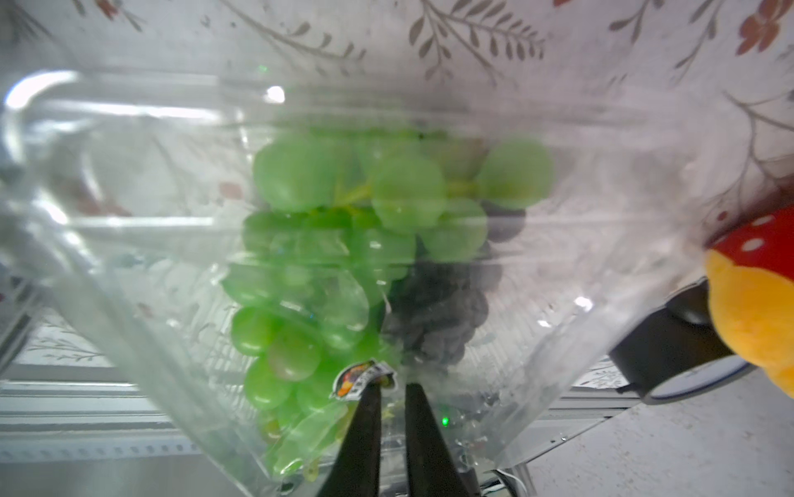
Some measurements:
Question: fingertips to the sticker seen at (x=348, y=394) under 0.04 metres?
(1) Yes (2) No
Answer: 1

